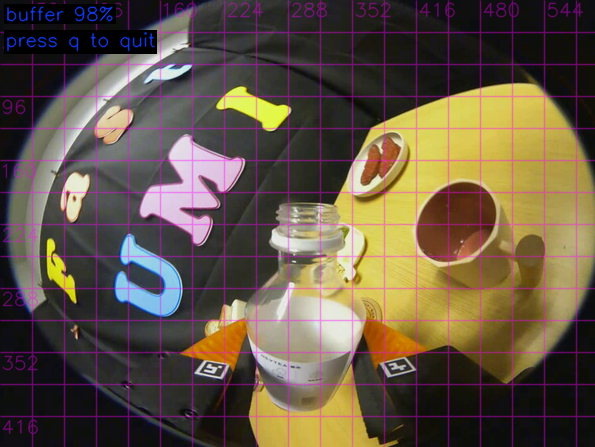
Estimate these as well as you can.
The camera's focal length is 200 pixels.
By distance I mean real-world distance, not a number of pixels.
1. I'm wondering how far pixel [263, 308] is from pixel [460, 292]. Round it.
21 cm.
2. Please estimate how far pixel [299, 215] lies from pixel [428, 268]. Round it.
23 cm.
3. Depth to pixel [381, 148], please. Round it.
48 cm.
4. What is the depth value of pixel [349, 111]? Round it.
74 cm.
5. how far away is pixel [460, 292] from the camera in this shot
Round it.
16 cm.
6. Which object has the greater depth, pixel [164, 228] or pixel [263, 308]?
Pixel [164, 228].
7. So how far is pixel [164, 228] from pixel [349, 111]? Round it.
90 cm.
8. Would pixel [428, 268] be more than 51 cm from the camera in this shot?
No.
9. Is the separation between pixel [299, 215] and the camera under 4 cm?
No.
